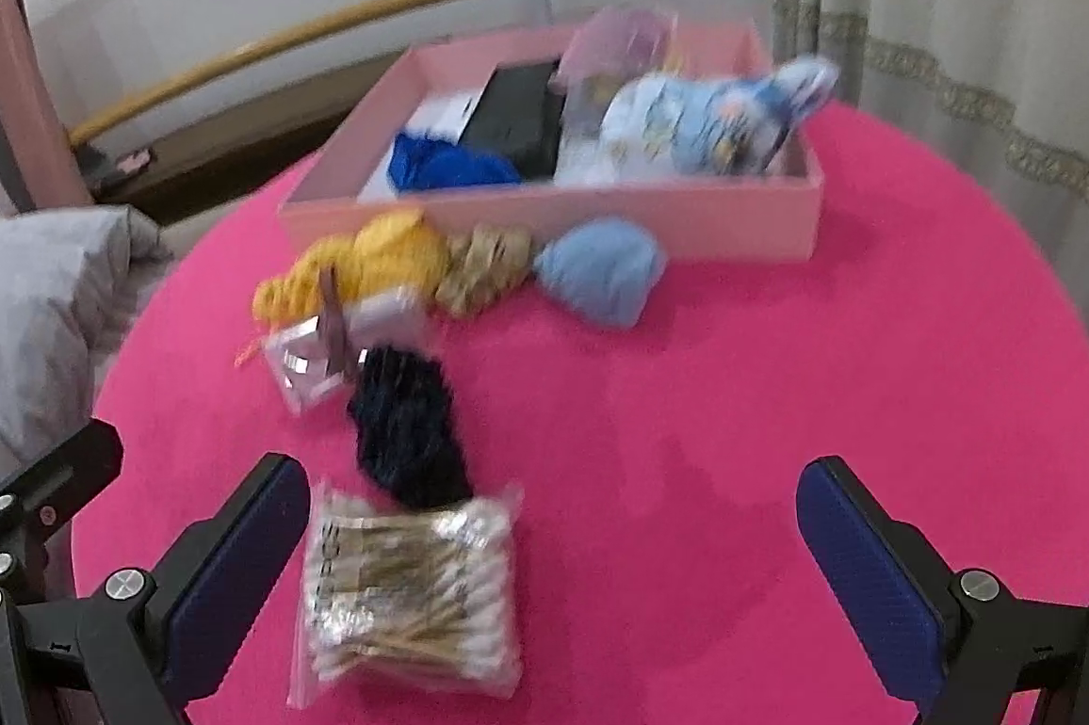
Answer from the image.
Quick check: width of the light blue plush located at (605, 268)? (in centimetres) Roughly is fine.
I'd say 5 cm.
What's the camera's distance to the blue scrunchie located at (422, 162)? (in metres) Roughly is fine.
Around 0.31 m.
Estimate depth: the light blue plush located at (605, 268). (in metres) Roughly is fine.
The depth is 0.26 m.
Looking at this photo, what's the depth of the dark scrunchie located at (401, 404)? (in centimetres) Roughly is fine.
21 cm or so.
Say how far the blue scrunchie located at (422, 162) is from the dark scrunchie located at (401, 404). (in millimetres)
Roughly 153 mm in a straight line.
